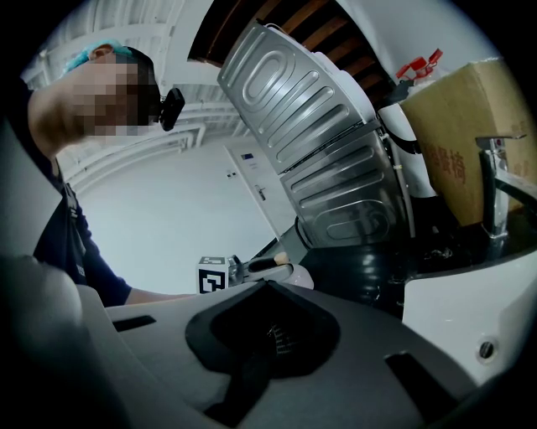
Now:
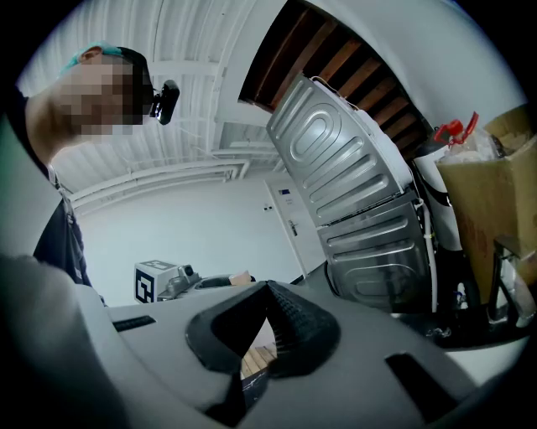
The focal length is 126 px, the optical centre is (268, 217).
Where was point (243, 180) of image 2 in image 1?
[201, 148]
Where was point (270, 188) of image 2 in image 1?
[231, 154]
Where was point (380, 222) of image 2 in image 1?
[344, 156]
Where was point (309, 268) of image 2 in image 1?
[281, 230]
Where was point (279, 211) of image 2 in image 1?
[244, 177]
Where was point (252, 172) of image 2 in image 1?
[209, 138]
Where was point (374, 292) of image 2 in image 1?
[347, 234]
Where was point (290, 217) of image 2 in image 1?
[256, 182]
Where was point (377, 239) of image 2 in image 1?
[343, 174]
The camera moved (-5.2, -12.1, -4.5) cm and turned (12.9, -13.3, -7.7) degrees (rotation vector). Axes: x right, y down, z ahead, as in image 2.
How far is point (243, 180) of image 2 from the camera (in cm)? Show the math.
Same point in image 1: (201, 148)
Lens distortion: too large to triangulate
Estimated depth ≈ 235.7 cm
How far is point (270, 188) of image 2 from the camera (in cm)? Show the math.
Same point in image 1: (231, 154)
Lens distortion: too large to triangulate
Estimated depth ≈ 256.4 cm
